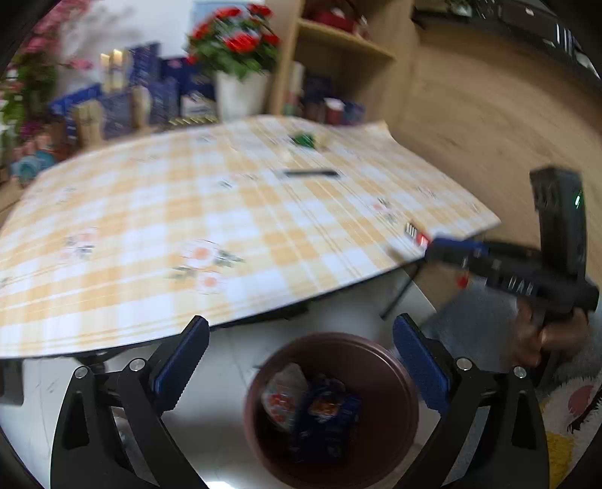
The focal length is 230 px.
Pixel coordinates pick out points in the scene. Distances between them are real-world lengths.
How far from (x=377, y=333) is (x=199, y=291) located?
70.6 cm

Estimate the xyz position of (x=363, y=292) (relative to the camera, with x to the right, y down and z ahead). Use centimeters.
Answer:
(24.9, 16.5, 86.5)

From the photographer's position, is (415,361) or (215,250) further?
(215,250)

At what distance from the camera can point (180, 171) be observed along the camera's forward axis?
1.117 ft

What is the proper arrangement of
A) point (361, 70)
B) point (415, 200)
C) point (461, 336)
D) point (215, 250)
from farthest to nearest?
point (361, 70) → point (415, 200) → point (461, 336) → point (215, 250)

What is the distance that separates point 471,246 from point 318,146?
1.324 ft

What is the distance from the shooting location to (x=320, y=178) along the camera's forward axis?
0.388m

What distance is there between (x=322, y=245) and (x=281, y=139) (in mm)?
377

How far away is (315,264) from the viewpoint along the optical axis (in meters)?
0.239

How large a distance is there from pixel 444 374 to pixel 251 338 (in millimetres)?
672

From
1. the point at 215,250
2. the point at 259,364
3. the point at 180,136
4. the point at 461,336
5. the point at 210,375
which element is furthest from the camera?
the point at 259,364

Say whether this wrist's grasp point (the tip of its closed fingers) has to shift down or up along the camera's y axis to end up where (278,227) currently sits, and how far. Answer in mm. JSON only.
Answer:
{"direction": "up", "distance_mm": 62}

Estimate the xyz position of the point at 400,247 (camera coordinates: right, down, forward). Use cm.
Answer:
(13.4, -0.3, 28.7)

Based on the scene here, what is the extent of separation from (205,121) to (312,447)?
947 millimetres

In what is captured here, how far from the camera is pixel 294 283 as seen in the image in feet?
0.712

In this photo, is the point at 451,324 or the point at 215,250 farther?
the point at 451,324

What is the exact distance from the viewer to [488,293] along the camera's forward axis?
27.5 centimetres

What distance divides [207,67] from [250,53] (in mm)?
146

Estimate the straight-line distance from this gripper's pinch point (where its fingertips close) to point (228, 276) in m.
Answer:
0.104

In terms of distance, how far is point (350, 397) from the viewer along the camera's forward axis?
15.21 inches

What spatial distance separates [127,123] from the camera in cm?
53.0

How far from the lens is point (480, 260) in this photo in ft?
0.463

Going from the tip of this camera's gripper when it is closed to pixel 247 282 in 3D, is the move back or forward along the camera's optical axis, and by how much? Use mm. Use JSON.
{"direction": "forward", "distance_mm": 78}

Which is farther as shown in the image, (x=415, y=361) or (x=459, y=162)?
(x=459, y=162)

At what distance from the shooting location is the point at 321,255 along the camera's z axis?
251mm

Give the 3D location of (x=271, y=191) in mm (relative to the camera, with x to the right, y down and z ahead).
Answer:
(-40, -85, 328)

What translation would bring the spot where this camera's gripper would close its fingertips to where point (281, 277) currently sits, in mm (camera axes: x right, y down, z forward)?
(-16, -9, 90)
